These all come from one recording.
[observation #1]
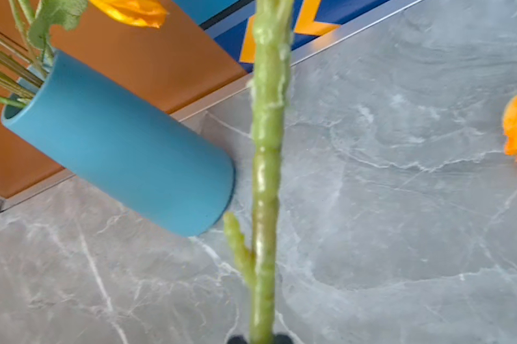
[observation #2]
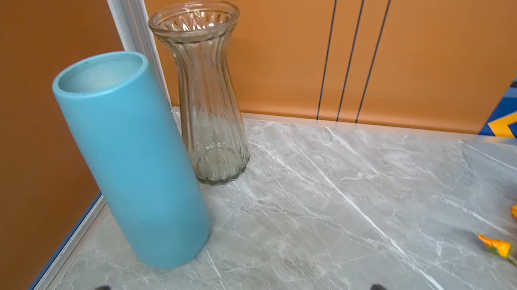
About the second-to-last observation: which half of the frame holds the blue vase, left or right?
left

